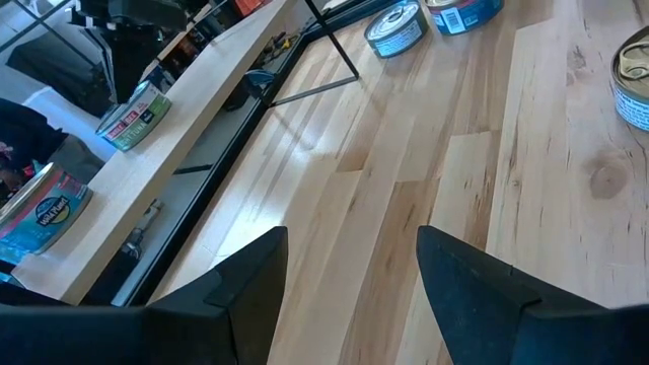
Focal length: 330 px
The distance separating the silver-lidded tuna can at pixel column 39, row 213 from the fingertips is 32.8 cm.
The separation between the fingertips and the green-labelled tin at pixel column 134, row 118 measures 34.0 cm.
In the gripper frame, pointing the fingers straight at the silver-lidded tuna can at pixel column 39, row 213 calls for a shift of 27.2 cm to the left and 6.9 cm down.
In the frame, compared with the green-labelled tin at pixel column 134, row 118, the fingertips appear lower.
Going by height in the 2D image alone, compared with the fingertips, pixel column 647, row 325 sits lower.
